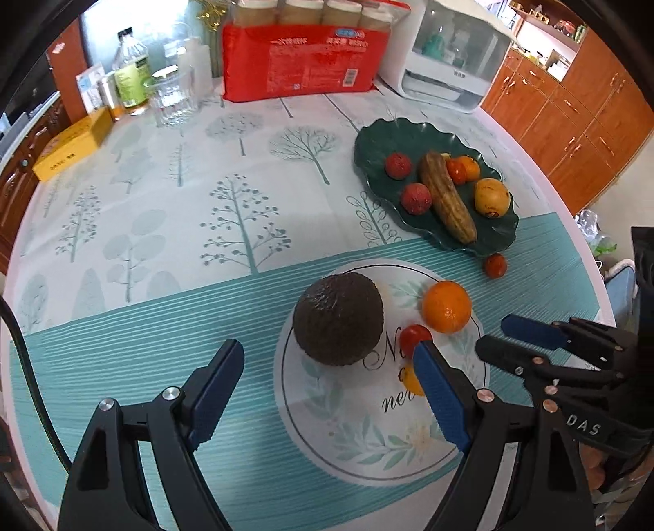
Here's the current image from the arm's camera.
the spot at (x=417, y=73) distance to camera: 13.5 inches
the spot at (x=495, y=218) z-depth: 10.6 inches
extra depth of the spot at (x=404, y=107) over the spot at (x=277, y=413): 8.8 inches
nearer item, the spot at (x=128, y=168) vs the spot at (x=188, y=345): the spot at (x=188, y=345)
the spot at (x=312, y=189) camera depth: 10.2 inches
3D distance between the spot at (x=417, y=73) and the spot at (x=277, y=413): 22.3 inches
